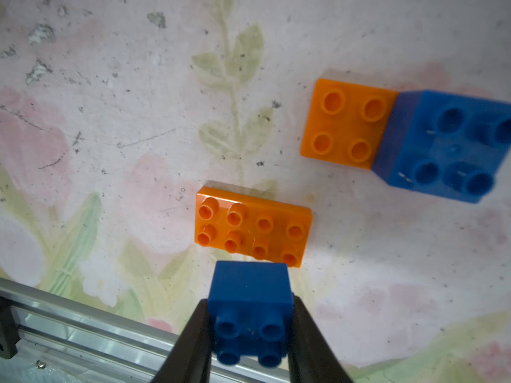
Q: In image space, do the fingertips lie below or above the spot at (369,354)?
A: Above.
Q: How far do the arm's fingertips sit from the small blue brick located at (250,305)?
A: 1.8 cm.
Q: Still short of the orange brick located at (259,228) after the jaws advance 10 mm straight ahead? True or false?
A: True.
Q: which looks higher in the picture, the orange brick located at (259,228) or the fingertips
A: The orange brick located at (259,228).
